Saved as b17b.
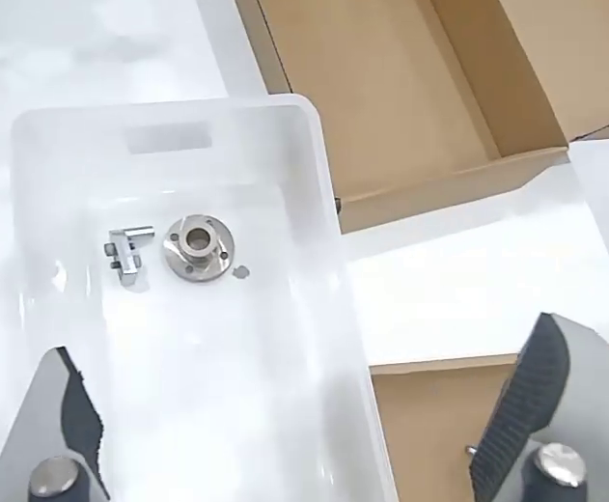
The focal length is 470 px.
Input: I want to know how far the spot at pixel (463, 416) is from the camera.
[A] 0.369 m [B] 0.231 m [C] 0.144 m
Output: A
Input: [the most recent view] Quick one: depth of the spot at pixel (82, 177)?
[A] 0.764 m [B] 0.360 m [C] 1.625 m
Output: B
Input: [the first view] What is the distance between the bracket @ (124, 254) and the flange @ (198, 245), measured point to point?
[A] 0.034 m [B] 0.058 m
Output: B
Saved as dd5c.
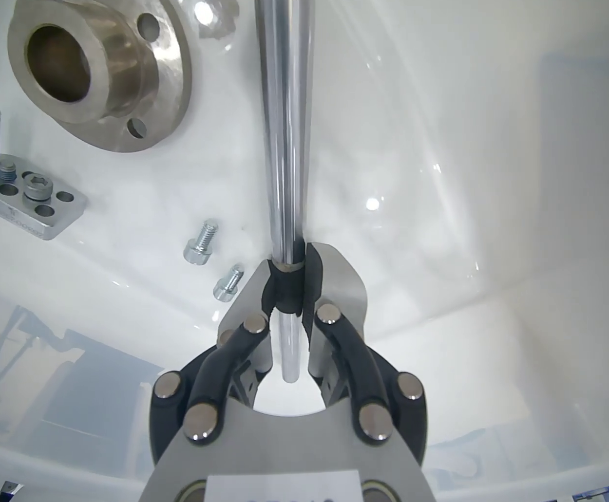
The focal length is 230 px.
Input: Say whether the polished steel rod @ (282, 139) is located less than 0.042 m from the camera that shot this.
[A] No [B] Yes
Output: A
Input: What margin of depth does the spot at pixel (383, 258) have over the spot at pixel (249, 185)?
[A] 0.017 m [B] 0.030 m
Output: B
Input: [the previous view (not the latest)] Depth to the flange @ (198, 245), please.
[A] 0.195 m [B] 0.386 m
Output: B
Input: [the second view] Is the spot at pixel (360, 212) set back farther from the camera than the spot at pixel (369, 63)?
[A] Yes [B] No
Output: A
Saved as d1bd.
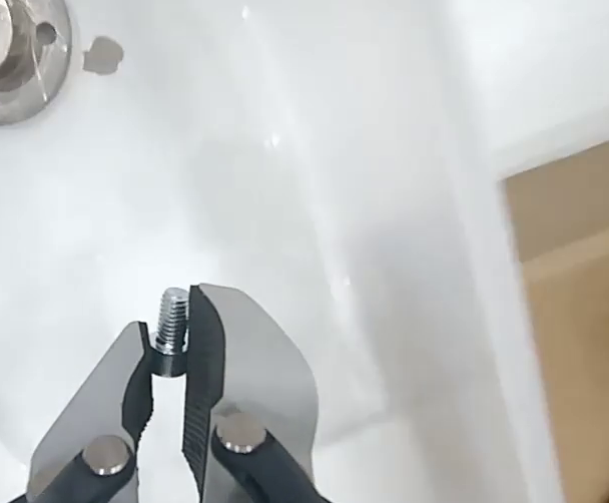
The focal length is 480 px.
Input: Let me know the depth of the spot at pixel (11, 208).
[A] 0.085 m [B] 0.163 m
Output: B
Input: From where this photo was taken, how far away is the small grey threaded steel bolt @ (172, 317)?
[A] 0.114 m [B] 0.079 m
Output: A
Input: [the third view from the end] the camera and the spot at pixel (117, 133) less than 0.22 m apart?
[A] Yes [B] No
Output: B
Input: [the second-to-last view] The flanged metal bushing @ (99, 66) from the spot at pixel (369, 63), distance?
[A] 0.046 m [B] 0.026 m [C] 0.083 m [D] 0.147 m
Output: C
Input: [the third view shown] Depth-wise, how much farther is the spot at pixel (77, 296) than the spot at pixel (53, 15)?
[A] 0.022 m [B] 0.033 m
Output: B
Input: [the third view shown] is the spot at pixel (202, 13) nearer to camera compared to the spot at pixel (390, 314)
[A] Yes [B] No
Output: A
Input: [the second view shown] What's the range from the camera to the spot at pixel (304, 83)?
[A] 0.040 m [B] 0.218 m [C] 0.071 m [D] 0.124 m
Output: C
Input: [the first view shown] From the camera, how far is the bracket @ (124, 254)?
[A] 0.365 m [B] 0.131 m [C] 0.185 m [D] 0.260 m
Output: A
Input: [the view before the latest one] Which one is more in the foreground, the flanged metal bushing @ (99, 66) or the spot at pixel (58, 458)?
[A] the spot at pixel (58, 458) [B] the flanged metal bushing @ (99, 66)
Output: B
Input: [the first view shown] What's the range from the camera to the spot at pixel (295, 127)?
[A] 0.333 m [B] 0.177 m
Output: A
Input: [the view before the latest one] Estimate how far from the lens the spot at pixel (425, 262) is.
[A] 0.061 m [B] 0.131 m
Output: B
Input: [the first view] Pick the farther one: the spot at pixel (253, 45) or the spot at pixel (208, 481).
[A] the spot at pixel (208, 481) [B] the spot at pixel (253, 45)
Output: B
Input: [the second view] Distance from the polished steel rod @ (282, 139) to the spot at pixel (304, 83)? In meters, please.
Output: 0.019 m
